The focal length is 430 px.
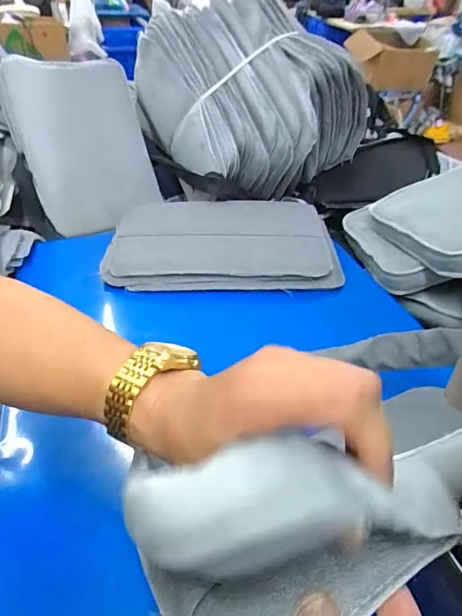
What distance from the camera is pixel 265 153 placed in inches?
33.06

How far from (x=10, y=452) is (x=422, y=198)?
26.86 inches

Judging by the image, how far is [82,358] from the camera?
0.893 feet

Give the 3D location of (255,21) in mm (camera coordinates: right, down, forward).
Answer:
(49, -545, 837)

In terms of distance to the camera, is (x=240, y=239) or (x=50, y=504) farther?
(x=240, y=239)

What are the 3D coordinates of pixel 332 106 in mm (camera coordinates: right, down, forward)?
(204, -402, 865)

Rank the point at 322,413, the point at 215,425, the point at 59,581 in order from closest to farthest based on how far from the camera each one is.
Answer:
the point at 322,413 < the point at 215,425 < the point at 59,581

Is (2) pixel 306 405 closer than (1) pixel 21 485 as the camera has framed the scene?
Yes

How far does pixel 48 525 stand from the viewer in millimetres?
410

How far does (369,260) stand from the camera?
705 mm

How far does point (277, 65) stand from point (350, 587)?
887mm

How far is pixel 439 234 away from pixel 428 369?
241 millimetres

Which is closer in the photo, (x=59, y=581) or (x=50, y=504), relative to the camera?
(x=59, y=581)

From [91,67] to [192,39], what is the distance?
0.23 meters

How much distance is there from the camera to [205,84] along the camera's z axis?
0.88m

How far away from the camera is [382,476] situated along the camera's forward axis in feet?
0.57

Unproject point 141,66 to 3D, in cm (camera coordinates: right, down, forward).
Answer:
(-18.2, -49.1, 90.2)

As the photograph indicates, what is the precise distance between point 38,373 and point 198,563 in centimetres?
17.1

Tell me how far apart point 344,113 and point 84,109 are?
528 mm

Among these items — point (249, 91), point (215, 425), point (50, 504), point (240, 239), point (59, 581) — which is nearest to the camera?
point (215, 425)

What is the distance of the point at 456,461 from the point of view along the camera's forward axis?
0.22m

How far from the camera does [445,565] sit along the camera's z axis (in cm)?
19.7

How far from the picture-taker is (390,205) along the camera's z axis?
729mm
